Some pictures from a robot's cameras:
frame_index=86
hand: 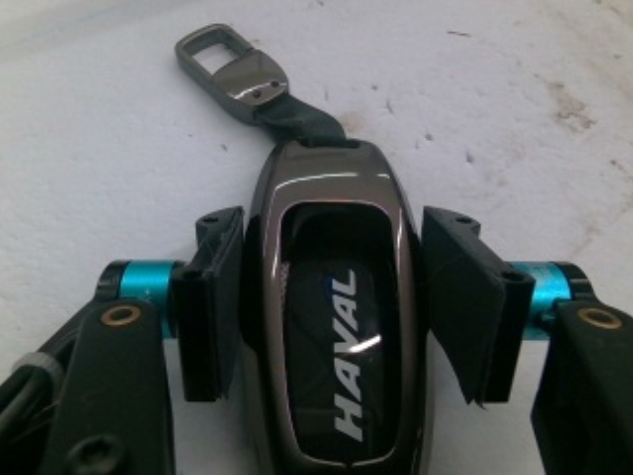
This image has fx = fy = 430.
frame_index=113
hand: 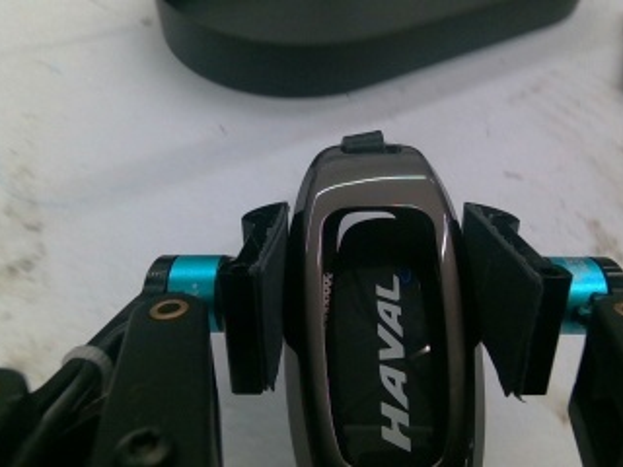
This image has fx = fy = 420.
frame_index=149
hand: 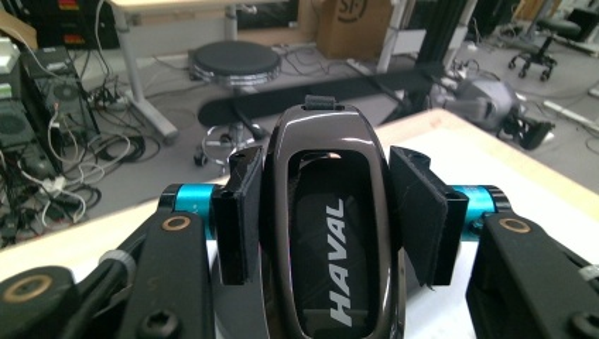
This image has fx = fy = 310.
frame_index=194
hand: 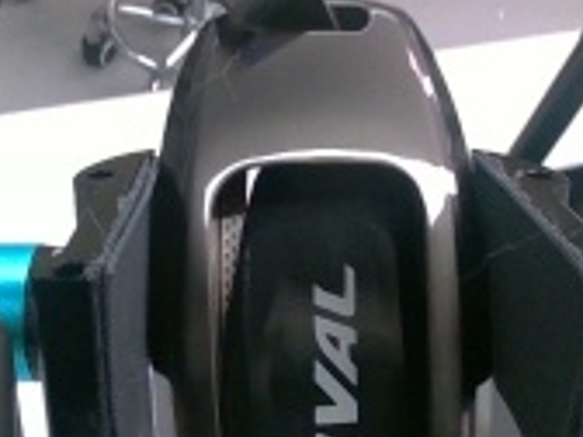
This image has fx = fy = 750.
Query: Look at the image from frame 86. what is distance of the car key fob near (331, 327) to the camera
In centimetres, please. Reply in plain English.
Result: 8.6 centimetres or so.
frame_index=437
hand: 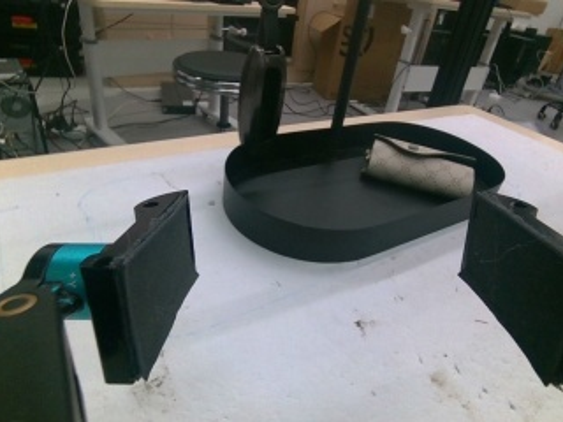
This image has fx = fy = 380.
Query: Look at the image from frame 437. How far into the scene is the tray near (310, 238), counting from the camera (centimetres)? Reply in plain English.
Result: 25.8 centimetres from the camera.
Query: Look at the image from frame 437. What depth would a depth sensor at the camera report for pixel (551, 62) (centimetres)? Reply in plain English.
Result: Depth: 362.8 centimetres.
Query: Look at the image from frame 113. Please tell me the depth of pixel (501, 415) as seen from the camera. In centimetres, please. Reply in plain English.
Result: About 13.2 centimetres from the camera.
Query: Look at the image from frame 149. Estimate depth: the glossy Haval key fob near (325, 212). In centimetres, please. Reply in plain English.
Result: Somewhere near 9.6 centimetres.
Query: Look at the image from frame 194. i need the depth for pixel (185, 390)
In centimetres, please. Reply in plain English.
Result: Roughly 9.3 centimetres from the viewpoint.
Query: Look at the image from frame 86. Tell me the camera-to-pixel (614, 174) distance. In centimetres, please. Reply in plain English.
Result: I'd say 13.7 centimetres.
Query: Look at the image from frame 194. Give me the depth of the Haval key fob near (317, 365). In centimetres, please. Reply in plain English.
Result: Looks like 9.3 centimetres.
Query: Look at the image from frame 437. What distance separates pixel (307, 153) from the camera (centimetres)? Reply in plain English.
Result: About 39.9 centimetres from the camera.
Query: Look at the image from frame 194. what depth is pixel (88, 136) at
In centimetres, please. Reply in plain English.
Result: Maybe 30.7 centimetres.
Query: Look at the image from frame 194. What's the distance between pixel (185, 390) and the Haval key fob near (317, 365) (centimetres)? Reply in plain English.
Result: Best guess: 1.7 centimetres.
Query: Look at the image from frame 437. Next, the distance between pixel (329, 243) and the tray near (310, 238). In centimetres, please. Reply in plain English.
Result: 1.4 centimetres or so.
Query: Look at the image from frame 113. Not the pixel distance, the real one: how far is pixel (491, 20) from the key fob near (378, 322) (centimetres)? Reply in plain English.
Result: It's about 21.0 centimetres.
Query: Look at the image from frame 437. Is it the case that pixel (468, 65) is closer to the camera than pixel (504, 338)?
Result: No.
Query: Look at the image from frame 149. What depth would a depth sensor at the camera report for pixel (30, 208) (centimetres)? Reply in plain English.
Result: That's 112.3 centimetres.
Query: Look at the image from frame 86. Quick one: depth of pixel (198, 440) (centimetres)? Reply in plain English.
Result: I'd say 9.6 centimetres.
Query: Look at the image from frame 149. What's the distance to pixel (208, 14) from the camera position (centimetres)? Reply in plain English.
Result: It's roughly 161.1 centimetres from the lens.
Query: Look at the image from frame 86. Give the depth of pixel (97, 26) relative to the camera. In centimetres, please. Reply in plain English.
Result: 14.6 centimetres.
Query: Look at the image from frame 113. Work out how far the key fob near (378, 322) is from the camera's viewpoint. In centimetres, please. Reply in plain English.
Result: It's roughly 9.3 centimetres from the lens.
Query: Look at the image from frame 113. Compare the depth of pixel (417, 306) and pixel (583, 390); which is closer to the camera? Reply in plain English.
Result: pixel (583, 390)
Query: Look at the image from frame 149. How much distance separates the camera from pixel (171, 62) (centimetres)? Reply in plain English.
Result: It's about 222.5 centimetres away.
